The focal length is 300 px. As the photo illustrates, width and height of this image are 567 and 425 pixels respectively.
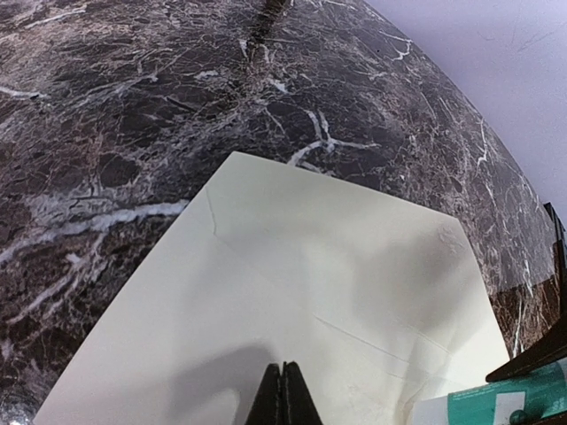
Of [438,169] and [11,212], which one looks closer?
[11,212]

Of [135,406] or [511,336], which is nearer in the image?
[135,406]

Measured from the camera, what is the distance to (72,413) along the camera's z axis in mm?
63

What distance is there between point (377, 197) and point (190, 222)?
0.106 meters

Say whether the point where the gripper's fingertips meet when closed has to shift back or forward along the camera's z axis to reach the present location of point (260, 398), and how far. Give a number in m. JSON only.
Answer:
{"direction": "back", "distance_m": 0.023}

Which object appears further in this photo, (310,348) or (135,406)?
(310,348)

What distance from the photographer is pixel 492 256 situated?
0.206 m

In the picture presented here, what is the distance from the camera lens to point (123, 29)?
0.479 ft

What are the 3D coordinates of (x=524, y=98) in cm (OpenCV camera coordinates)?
(44.1, -20.4, 38.8)

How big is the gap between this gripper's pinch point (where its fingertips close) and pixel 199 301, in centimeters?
3.8

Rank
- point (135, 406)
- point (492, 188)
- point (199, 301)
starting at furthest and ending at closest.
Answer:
point (492, 188), point (199, 301), point (135, 406)

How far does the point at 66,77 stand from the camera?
0.115 m

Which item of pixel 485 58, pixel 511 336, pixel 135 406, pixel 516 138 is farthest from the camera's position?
pixel 516 138

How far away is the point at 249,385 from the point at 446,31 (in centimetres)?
59.5

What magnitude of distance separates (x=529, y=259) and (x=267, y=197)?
310 millimetres

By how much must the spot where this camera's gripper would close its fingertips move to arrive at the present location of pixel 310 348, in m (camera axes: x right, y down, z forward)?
(0.011, -0.003, 0.015)

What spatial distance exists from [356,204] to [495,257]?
159mm

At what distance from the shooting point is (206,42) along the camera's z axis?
0.171 m

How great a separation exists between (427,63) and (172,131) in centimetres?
42.4

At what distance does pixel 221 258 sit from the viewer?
11.0 centimetres

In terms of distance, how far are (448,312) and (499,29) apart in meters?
0.514

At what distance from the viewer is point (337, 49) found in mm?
249

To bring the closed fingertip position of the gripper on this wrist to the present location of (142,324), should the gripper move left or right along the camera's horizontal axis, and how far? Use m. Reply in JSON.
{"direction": "left", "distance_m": 0.045}

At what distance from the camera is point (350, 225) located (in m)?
0.145

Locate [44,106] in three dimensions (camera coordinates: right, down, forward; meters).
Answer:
(-0.104, -0.048, 0.103)

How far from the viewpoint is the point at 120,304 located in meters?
0.087

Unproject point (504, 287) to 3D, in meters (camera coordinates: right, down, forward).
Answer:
(0.189, 0.061, 0.197)
